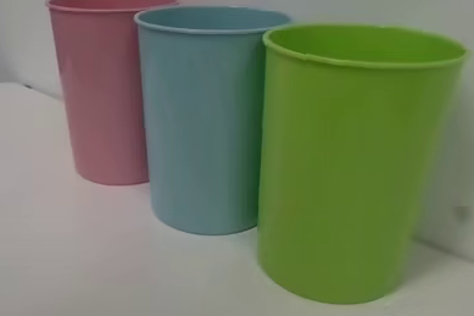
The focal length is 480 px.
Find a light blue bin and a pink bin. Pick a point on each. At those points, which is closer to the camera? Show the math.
Light blue bin: at (202, 86), depth: about 45.2 cm
Pink bin: at (98, 55), depth: about 54.7 cm
Comparison: 45.2 < 54.7
Closer: light blue bin
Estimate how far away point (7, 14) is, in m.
0.965
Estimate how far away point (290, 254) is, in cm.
44.1
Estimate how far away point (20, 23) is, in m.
0.945
